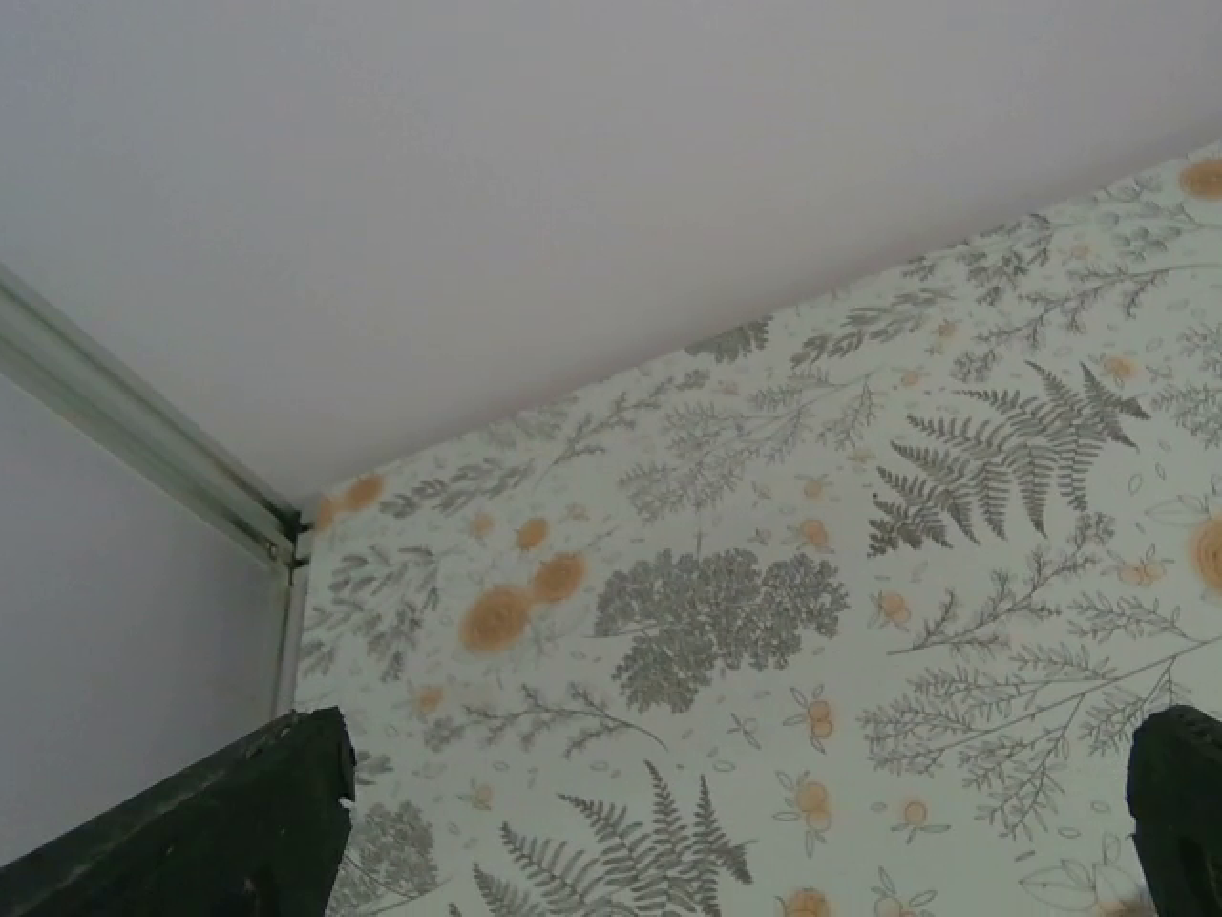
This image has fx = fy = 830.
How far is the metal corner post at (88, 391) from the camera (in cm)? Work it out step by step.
Real span ≈ 4.0 cm
Opposite edges: (66, 419), (114, 360)
Span in the image = √((114 − 66)² + (419 − 360)²) = 76 px
Distance from the camera = focal length × real span / span in the image = 830 × 4.0 / 76 = 43.7 cm
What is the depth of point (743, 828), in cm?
34.4
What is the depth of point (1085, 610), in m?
0.359
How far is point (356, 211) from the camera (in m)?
0.436
